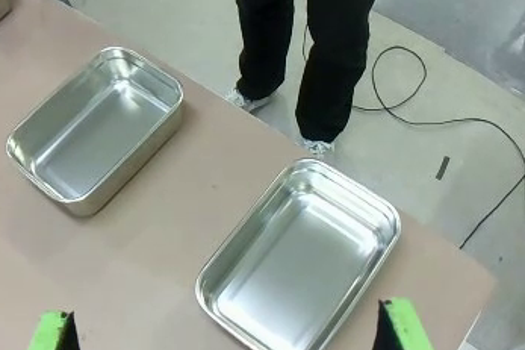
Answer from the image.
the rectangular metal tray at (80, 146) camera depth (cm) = 63
